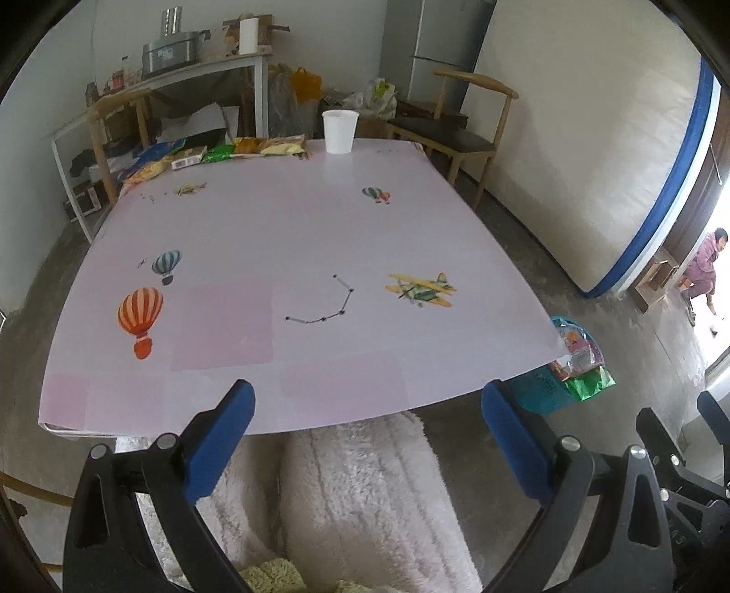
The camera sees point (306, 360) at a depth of 0.213m.
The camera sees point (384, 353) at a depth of 0.224m.
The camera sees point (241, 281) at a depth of 0.259m.
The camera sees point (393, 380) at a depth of 0.209m.
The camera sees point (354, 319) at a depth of 0.243m.
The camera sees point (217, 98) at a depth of 1.341m.
